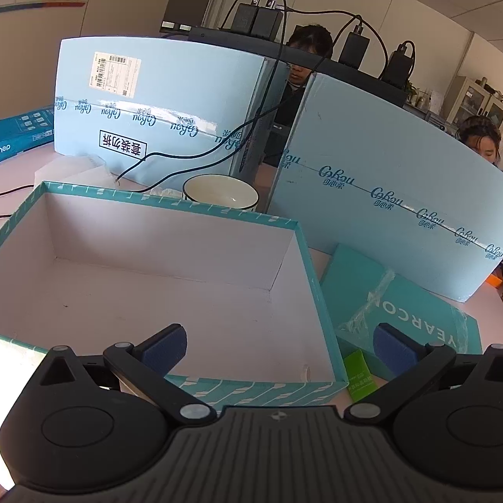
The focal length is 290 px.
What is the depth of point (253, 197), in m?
0.409
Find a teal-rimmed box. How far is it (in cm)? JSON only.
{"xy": [55, 201], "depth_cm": 24.9}
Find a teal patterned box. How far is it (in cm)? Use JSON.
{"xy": [87, 269], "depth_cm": 30.6}
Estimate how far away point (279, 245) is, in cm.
33.6
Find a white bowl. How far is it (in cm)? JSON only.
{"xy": [212, 189], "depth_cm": 42.6}
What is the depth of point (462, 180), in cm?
37.4
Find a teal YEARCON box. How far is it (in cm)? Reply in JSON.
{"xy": [365, 294], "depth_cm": 39.6}
